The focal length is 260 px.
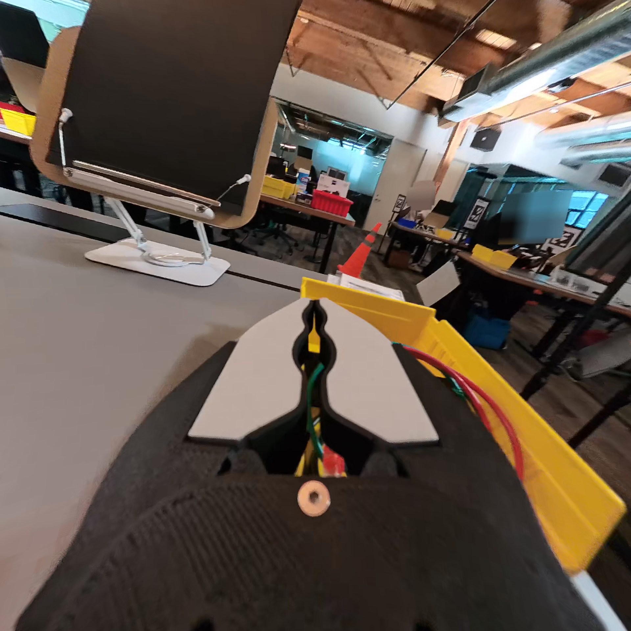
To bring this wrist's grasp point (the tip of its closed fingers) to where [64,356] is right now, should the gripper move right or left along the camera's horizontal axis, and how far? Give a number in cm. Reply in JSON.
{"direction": "left", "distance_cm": 26.1}

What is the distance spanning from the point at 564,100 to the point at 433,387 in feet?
21.898

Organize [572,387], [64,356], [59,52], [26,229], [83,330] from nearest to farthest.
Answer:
[64,356] → [83,330] → [59,52] → [26,229] → [572,387]

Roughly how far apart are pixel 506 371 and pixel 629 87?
4921mm

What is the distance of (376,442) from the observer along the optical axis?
0.065 metres

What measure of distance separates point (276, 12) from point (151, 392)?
0.630 metres

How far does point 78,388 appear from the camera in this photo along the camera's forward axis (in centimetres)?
25.0

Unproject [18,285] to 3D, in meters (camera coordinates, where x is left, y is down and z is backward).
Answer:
(0.400, -0.040, -0.356)

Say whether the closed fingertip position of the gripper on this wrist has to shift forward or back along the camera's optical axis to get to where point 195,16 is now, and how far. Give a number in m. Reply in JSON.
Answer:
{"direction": "forward", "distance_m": 0.281}

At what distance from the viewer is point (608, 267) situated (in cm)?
73.8

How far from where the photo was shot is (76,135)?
39.5cm

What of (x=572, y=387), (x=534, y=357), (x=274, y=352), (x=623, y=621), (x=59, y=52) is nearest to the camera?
(x=274, y=352)

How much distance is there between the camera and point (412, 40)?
162.37 inches

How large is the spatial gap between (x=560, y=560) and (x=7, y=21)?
2520 mm

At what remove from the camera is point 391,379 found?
0.269ft

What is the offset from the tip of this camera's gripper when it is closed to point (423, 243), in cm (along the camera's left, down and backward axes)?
(-184.5, -122.9, -439.1)

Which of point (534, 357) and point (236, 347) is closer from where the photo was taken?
point (236, 347)

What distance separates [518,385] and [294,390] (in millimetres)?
2565

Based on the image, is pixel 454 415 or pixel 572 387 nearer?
pixel 454 415

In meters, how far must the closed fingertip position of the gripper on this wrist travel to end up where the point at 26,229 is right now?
0.673

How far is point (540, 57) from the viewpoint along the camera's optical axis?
286.2 cm

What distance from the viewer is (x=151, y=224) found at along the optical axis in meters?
2.381

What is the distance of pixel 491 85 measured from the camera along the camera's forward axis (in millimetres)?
3612

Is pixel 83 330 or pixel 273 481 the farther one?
pixel 83 330

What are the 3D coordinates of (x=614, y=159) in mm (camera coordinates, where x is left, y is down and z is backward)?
(-5360, -2790, -4747)

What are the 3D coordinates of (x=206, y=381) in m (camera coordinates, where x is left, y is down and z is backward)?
(0.033, 0.020, -0.080)

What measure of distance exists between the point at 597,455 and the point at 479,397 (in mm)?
2071
